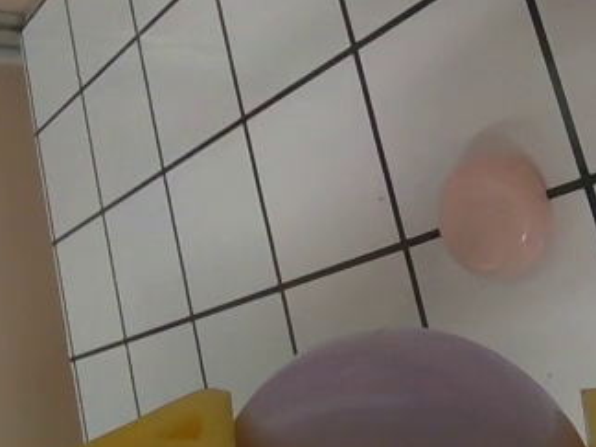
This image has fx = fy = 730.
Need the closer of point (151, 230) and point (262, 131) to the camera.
Point (262, 131)

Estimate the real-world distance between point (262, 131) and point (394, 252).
About 11.9 cm

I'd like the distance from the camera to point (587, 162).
About 26.2 cm

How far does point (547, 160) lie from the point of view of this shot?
About 27.5 cm

